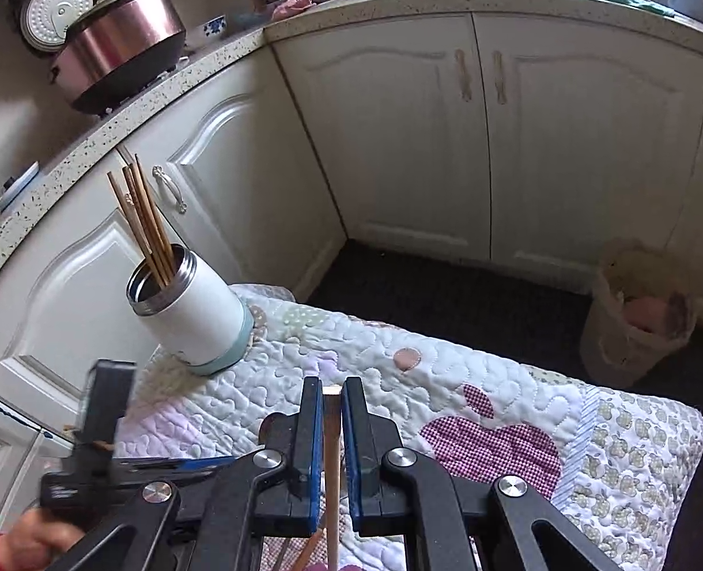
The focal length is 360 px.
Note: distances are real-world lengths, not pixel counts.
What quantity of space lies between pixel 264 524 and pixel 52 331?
0.570m

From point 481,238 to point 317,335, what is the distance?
26.39 inches

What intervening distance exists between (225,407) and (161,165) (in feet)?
1.455

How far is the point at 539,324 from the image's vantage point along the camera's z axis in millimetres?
839

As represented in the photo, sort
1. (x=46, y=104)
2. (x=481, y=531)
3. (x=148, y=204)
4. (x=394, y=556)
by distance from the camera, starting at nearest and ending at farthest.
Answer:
1. (x=481, y=531)
2. (x=394, y=556)
3. (x=148, y=204)
4. (x=46, y=104)

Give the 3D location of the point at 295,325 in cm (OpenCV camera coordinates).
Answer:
(-6.1, 4.4, 38.7)

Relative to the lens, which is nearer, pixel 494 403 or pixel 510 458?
pixel 510 458

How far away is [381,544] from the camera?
22.5 centimetres

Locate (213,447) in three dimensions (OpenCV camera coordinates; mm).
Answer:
(-137, 164, 313)

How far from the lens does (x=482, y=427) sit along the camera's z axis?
0.878 feet

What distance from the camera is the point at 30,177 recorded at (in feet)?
1.492

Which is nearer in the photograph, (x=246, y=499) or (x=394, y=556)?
(x=246, y=499)

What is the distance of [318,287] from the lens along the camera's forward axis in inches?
42.30

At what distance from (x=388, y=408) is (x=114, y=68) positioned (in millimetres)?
701

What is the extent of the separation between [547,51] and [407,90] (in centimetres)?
30.7

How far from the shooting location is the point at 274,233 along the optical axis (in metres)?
0.851

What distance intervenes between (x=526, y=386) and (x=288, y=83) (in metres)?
0.809

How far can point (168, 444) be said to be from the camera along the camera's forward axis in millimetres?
327

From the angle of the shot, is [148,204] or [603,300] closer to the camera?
[148,204]

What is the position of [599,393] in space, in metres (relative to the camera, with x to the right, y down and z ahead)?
(0.224, 0.092, 0.251)

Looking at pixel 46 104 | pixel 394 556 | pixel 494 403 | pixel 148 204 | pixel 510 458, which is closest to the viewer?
pixel 394 556

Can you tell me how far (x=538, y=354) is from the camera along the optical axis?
2.604ft

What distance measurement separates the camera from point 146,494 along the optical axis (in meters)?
0.058
